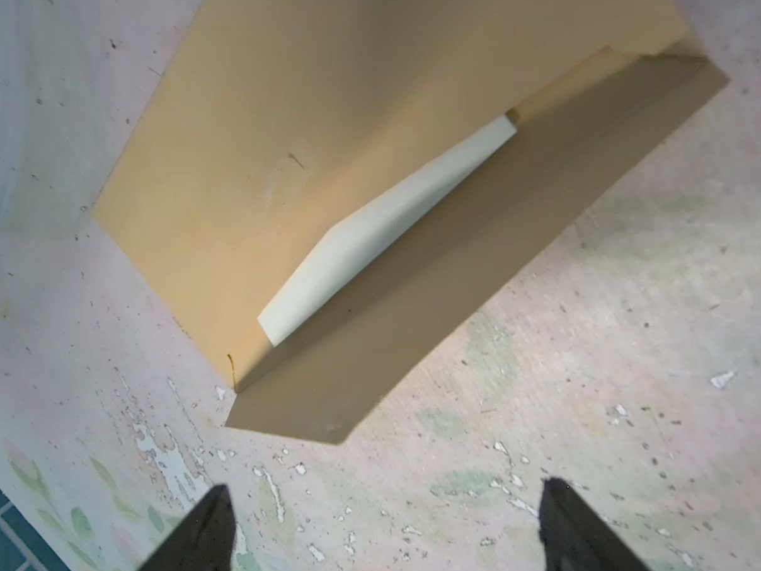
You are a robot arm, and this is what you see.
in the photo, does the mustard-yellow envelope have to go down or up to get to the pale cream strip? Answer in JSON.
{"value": "down"}
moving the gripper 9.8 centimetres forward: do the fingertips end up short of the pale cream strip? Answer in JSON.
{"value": false}
